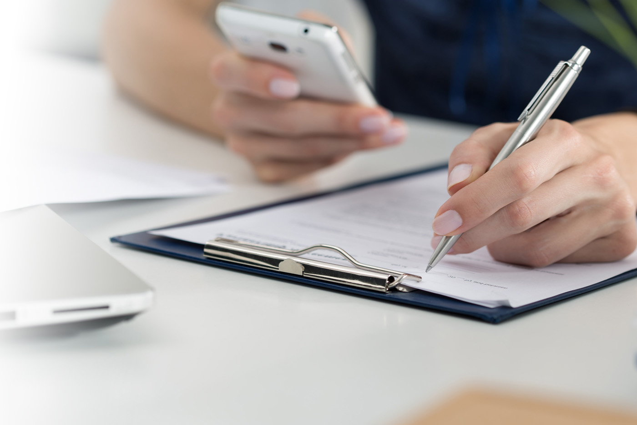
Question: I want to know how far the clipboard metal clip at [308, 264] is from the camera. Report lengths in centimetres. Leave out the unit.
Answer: 43.2

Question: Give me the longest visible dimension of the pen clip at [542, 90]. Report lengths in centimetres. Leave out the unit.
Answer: 3.6

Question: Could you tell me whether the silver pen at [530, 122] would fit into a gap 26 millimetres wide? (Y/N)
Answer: Y

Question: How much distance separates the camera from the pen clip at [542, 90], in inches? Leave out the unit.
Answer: 17.4

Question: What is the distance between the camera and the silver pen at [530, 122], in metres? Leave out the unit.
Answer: 0.439

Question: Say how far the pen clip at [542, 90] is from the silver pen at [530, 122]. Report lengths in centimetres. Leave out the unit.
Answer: 1.7

